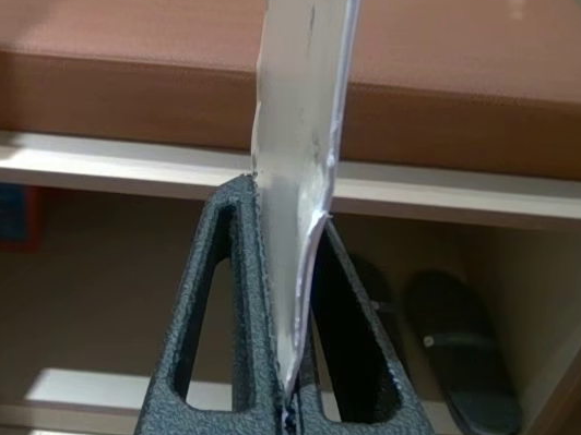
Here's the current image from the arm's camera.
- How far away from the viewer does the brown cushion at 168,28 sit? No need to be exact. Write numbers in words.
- sixty-seven centimetres
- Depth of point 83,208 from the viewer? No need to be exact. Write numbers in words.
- one hundred eleven centimetres
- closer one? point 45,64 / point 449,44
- point 45,64
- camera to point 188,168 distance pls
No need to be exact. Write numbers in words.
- sixty-six centimetres
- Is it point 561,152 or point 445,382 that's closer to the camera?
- point 561,152
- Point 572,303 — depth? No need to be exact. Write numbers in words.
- eighty-two centimetres
